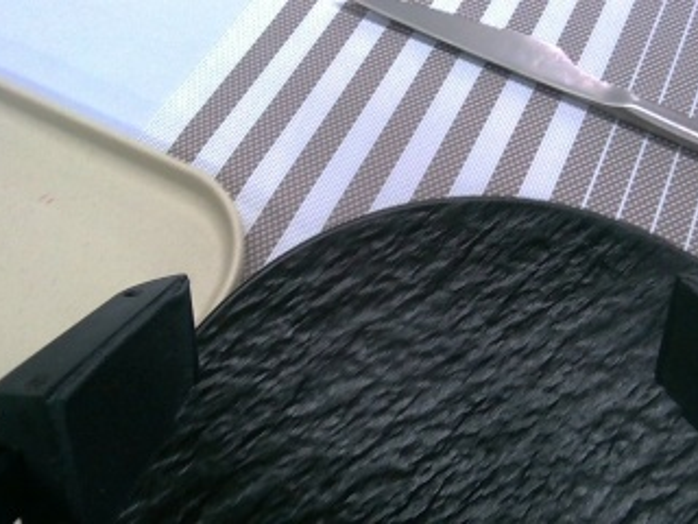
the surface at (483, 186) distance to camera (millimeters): 172
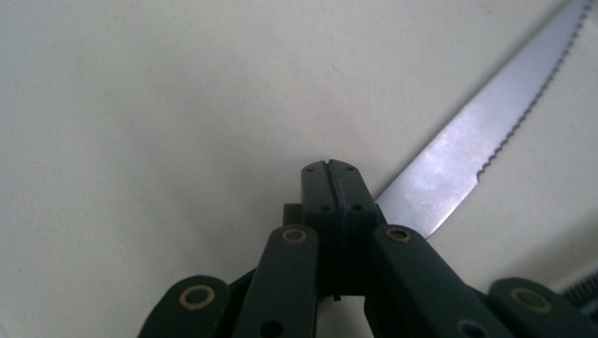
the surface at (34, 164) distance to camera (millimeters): 131
